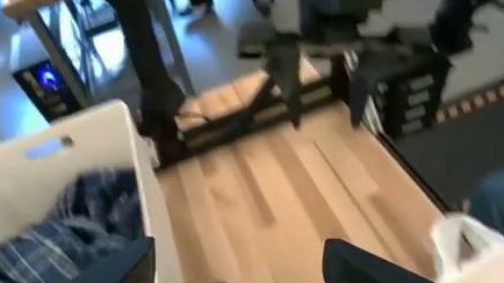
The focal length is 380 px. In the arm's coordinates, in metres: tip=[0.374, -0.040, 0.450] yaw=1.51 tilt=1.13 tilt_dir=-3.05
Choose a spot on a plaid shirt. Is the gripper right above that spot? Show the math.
Plaid shirt: pixel (92, 224)
Going straight down, the gripper lands: below the image
Offset right in the image ~ -0.244 m
Offset up in the image ~ 0.245 m
Image right, in the arm's axes = (cos(yaw), sin(yaw)) = (cos(1.51), sin(1.51)) = (0.061, 0.998)
Image up, in the arm's axes = (-sin(yaw), cos(yaw)) = (-0.998, 0.061)
Move = offset right * image right + offset up * image up = -0.244 * (0.061, 0.998) + 0.245 * (-0.998, 0.061) = (-0.259, -0.229) m
Goal = tip + move = (0.374, -0.040) + (-0.259, -0.229) = (0.115, -0.269) m
Distance to move = sqrt((-0.259)**2 + (-0.229)**2) = 0.346 m
Lined up (within 0.02 m)? 0.346 >= 0.02, so no
